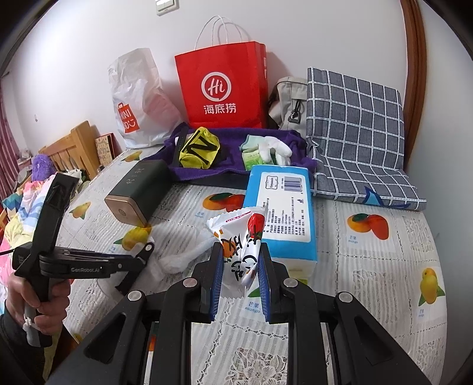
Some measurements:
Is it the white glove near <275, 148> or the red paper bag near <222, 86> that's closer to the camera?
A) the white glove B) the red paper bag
A
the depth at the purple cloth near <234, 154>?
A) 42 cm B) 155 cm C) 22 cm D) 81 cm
A
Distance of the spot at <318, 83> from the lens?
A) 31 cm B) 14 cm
A
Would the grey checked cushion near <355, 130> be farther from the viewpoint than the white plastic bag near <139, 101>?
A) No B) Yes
A
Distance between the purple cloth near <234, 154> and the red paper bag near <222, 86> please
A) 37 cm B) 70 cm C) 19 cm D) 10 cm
C
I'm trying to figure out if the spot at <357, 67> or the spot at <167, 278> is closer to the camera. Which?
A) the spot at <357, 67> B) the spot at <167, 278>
B
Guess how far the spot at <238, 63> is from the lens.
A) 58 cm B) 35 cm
B
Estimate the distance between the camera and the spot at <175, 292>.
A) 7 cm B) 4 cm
A
